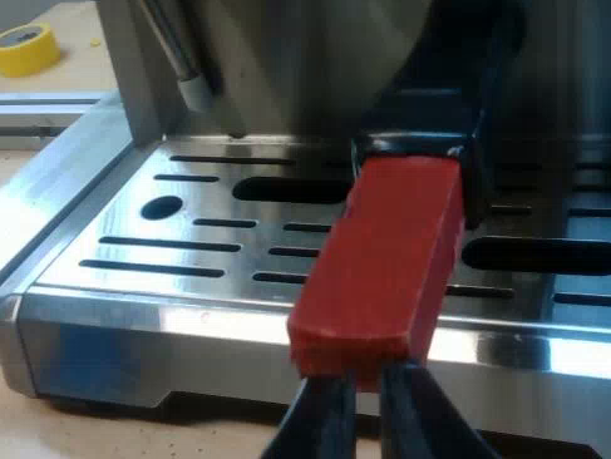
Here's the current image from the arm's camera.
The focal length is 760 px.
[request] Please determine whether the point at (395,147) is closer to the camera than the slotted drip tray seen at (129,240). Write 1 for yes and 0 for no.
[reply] 1
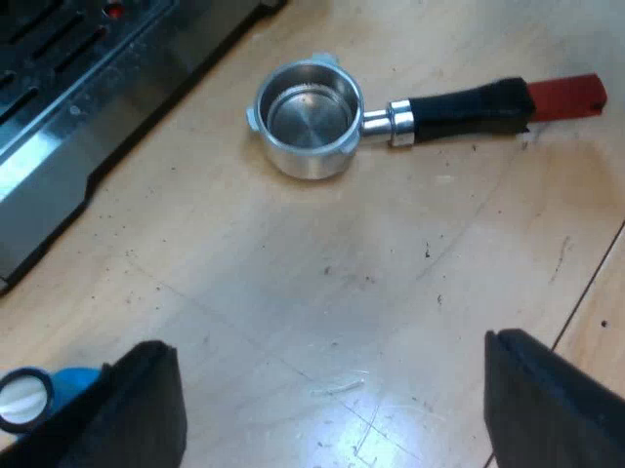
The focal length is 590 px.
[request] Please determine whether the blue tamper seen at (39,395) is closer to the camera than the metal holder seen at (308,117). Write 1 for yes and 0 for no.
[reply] 1
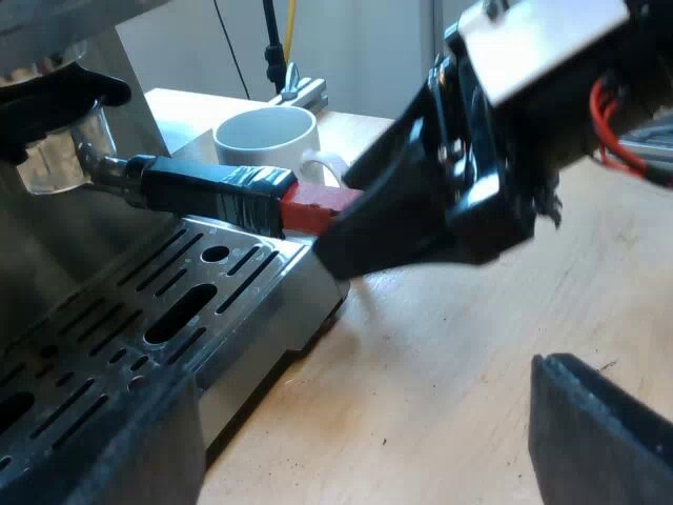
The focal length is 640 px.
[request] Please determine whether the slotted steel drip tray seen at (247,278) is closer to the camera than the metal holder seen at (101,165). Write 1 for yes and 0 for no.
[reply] 0
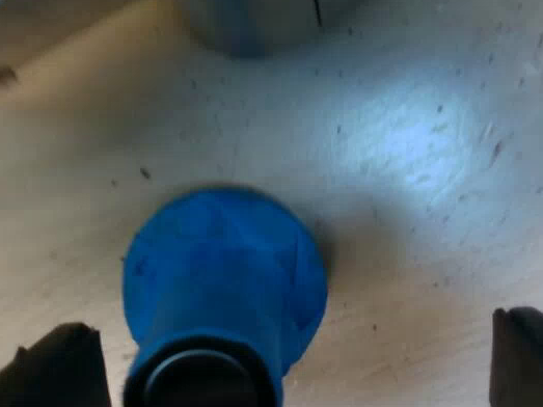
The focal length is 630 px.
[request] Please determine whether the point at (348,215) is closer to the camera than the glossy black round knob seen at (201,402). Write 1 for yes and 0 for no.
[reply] 0
